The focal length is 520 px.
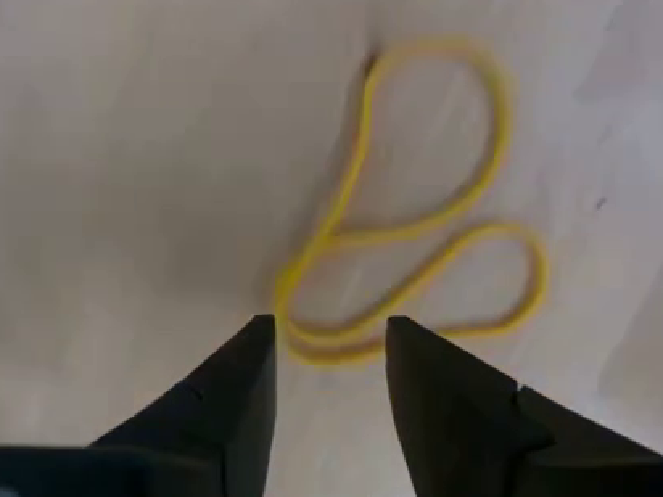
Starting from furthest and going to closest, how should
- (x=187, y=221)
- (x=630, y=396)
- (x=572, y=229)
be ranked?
(x=630, y=396) → (x=572, y=229) → (x=187, y=221)

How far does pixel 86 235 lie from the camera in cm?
10.3

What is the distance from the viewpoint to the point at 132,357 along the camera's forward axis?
0.113 metres

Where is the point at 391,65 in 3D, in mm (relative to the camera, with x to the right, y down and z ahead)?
(12, -38, 110)

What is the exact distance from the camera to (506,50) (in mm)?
116

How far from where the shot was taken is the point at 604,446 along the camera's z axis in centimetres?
6.1

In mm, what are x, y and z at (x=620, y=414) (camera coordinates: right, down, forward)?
(81, 47, 158)

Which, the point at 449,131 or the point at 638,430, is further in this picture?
the point at 638,430

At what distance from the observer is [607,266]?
0.140 metres

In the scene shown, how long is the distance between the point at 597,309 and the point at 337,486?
82 millimetres

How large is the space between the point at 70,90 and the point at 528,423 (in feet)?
0.308

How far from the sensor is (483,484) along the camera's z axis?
0.067 meters

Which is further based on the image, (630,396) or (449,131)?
(630,396)

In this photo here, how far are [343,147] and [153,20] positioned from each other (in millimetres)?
45

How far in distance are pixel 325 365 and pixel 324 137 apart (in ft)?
0.178

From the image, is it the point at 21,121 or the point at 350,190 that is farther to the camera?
the point at 350,190

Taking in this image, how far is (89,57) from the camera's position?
0.093 meters

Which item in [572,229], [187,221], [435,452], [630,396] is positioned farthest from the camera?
[630,396]

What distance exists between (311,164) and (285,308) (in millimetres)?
33

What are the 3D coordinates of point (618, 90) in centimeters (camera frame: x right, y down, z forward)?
(6.4, -3.6, 12.6)

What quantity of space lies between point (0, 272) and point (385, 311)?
86 mm

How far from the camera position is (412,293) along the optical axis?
127 mm

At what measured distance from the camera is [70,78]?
0.306 ft
